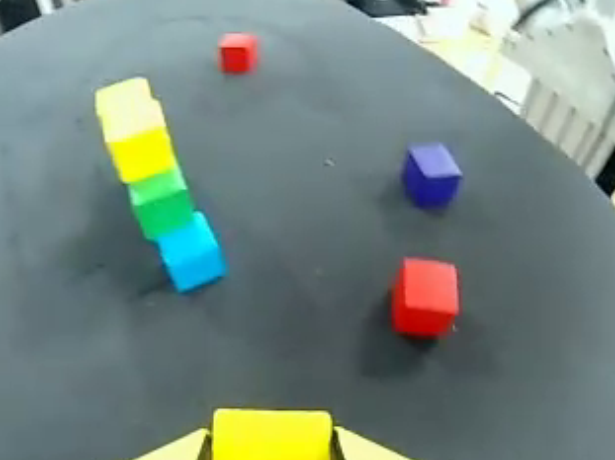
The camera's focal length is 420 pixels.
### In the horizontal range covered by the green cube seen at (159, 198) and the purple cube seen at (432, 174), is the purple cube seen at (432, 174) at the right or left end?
right

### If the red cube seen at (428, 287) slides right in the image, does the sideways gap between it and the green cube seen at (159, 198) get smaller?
no

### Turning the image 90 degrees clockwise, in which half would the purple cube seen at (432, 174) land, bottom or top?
bottom

